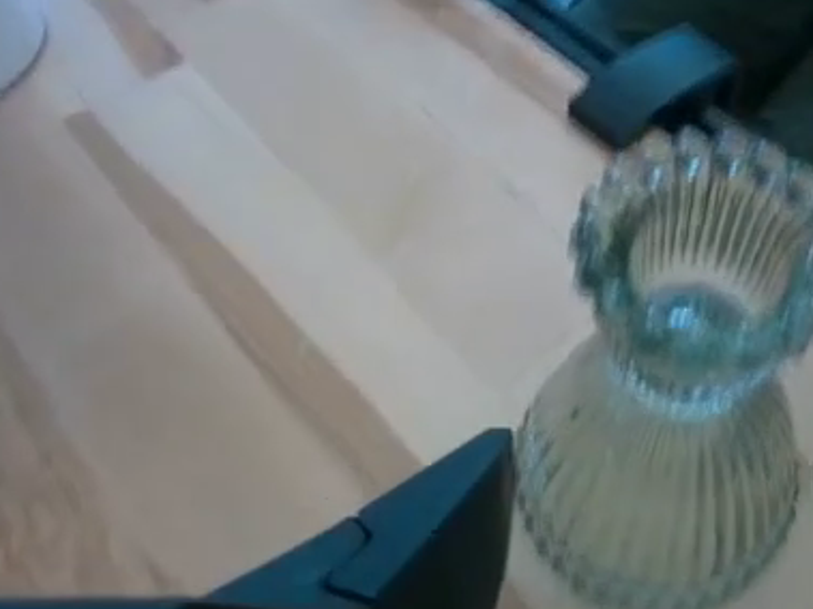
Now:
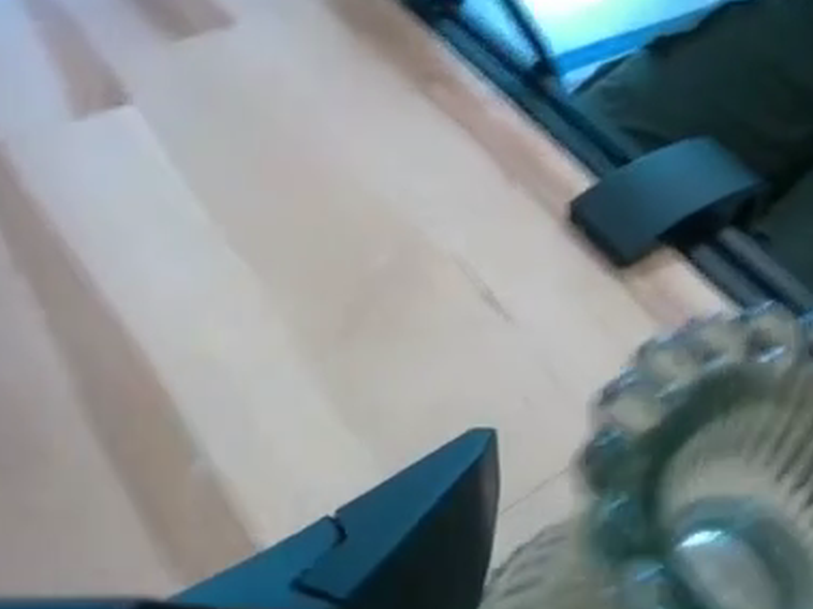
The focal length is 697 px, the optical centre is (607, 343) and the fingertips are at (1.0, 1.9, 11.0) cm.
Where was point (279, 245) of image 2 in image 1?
[333, 169]
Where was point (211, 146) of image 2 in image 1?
[260, 92]
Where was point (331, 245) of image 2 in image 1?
[374, 164]
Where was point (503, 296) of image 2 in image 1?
[522, 190]
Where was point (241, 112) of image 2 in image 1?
[278, 59]
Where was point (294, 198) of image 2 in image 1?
[337, 128]
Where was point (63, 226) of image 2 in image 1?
[158, 172]
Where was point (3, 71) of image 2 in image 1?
[76, 45]
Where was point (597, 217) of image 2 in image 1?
[590, 110]
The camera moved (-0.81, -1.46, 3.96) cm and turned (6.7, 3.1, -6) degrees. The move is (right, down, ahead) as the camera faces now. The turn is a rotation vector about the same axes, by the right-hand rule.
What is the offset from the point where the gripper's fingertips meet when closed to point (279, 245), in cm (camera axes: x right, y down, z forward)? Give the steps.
Same point in image 1: (333, 169)
Lens distortion: small
Corrected for the turn = (333, 169) rotated by (-6.7, -3.1, 6) degrees = (311, 221)
Parallax in x = 311 - 279 = 32 px
Pixels from centre = 311 - 607 = -296 px
Depth = (focal length * move right - pixels from centre * move ahead) / parallax = (697 * (-0.81) - (-296) * 3.96) / 32 = (-564.57 - (-1172.16)) / 32 = 607.59 / 32 = 19.0 cm
Right of the camera = (x - centre x) * depth / focal length = (279 - 607) * 19.0 / 697 = -8.9 cm
Down from the camera = (y - centre y) * depth / focal length = (245 - 343) * 19.0 / 697 = -2.7 cm
Offset = (right, down, depth) - fingertips = (-8.9, -2.7, 19.0) - (1.0, 1.9, 11.0) = (-9.9, -4.6, 8.0) cm
If I closed now, would that point be between the fingertips? no
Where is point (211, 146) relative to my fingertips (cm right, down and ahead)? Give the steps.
Same point in image 1: (260, 92)
Lens distortion: small
Corrected for the turn = (260, 92) rotated by (-6.7, -3.1, 6) degrees = (250, 139)
Parallax in x = 250 - 211 = 39 px
Pixels from centre = 250 - 607 = -357 px
Depth = (focal length * move right - pixels from centre * move ahead) / parallax = (697 * (-0.81) - (-357) * 3.96) / 39 = (-564.57 - (-1413.72)) / 39 = 849.15 / 39 = 21.8 cm
Right of the camera ≈ -12.6 cm
Down from the camera ≈ -6.2 cm
Offset = (right, down, depth) - fingertips = (-12.6, -6.2, 21.8) - (1.0, 1.9, 11.0) = (-13.6, -8.1, 10.8) cm
If I closed now, would that point be between the fingertips? no
